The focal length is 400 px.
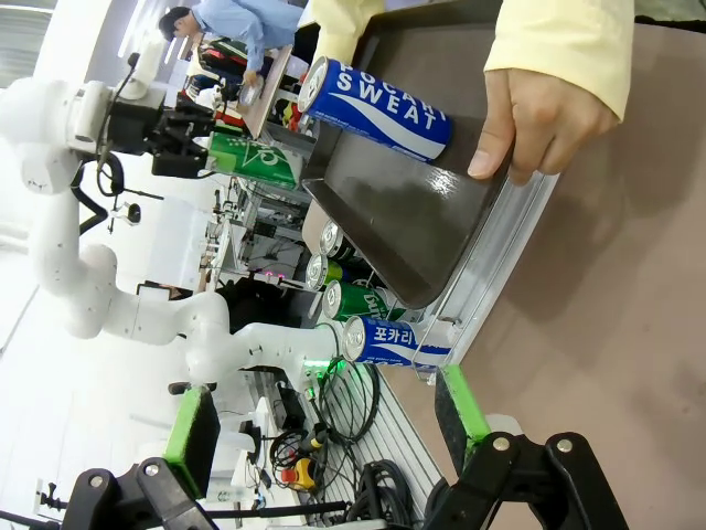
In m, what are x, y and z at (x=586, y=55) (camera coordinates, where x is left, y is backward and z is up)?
(-0.144, -0.192, 0.134)

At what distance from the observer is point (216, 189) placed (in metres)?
3.384

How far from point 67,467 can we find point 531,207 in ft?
9.265

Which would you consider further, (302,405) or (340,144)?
(302,405)

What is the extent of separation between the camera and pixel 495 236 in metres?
0.466

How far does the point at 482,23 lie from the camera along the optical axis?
1.066 feet

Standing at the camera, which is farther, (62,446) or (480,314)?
(62,446)

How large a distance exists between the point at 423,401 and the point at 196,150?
44.0 centimetres

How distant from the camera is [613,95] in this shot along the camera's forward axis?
0.200 metres

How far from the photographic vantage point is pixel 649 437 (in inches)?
10.14

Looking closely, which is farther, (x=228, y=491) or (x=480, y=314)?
(x=228, y=491)

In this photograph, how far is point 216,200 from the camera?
131.92 inches

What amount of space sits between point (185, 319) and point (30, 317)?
3067 mm

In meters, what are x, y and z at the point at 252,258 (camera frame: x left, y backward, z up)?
(0.891, -3.440, 0.122)

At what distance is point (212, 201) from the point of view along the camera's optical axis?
3414 mm

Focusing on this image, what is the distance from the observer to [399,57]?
458 millimetres

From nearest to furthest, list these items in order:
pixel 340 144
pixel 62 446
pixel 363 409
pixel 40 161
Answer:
pixel 40 161 → pixel 340 144 → pixel 363 409 → pixel 62 446

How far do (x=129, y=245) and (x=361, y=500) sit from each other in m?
3.439

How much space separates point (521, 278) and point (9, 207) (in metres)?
4.686

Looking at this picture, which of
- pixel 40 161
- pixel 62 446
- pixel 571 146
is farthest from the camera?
pixel 62 446

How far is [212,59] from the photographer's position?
340.9 centimetres

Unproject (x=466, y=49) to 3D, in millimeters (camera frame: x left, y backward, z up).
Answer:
(-112, -346, 223)

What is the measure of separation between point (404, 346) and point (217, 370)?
58.1 centimetres
